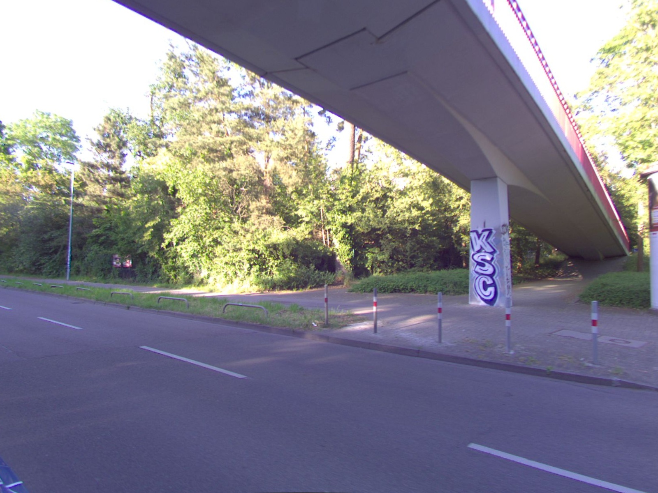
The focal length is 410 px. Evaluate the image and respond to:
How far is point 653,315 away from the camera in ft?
37.7

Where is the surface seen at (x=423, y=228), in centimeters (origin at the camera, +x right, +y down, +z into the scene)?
(580, -110, 2565)

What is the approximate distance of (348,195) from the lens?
2040cm

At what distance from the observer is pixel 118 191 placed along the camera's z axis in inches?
1187

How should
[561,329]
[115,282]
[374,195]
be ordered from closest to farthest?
[561,329]
[374,195]
[115,282]

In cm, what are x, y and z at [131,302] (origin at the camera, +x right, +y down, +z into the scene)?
(-737, 204, 1493)

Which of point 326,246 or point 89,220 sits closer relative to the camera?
point 326,246

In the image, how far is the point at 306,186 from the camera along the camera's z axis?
65.9 ft

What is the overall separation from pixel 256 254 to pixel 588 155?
14.4 m

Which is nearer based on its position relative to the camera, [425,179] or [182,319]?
[182,319]

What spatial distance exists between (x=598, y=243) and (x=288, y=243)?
20954 mm

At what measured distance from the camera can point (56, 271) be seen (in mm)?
32047

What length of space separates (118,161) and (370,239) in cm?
2009

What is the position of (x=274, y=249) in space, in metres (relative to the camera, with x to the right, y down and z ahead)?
(-2.59, 0.15, 19.00)

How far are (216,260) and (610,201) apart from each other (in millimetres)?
21992

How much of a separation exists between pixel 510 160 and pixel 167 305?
12.0 metres

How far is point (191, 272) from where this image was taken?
853 inches

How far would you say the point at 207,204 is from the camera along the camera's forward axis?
19.9 m

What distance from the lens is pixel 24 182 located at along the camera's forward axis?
39.0 meters

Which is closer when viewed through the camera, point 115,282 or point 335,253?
point 335,253

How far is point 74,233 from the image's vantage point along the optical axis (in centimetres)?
3088

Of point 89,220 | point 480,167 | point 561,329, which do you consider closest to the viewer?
point 561,329

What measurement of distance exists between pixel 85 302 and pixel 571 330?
56.7 feet
